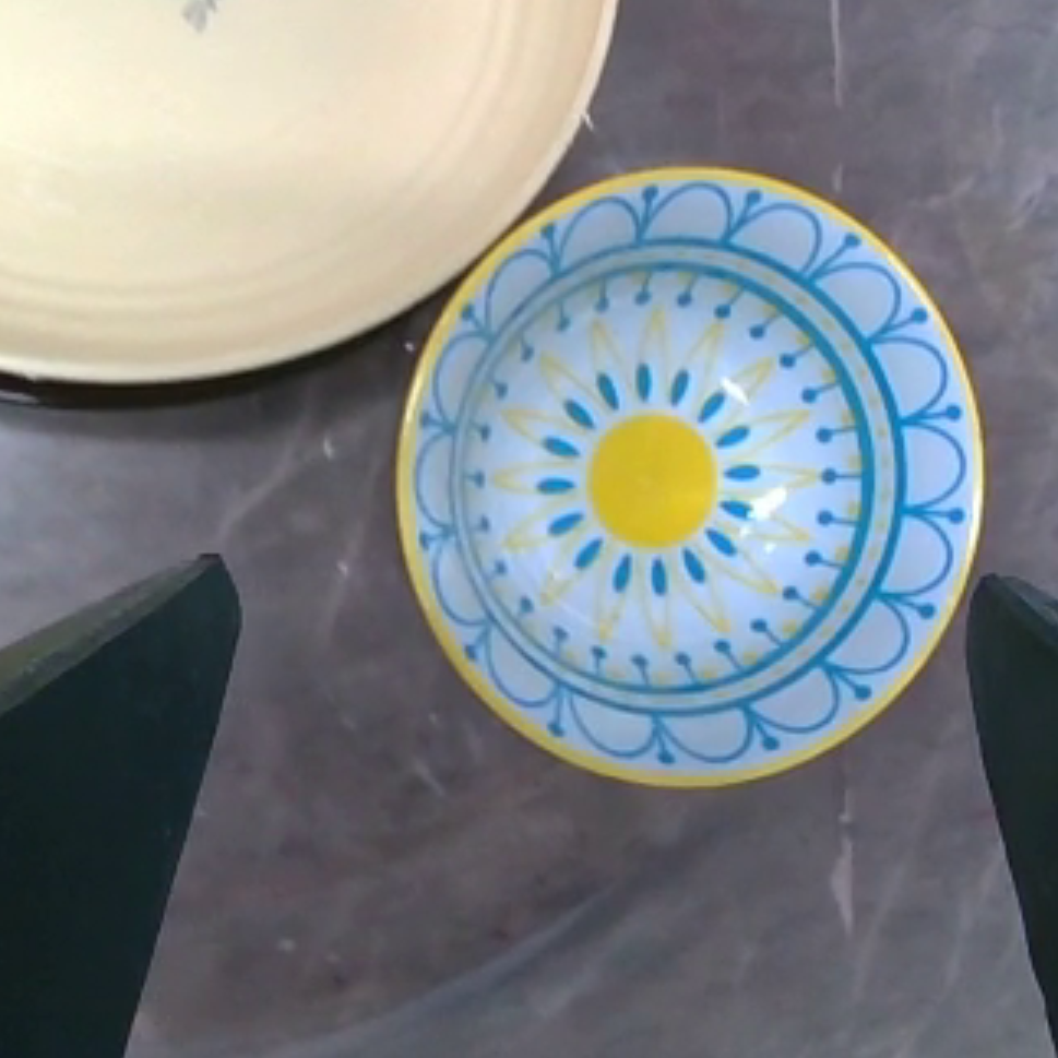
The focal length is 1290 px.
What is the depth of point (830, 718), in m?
0.261
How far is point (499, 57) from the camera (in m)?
0.274
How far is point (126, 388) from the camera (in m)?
0.289
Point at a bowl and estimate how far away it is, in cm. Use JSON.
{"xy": [692, 470], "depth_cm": 30.0}
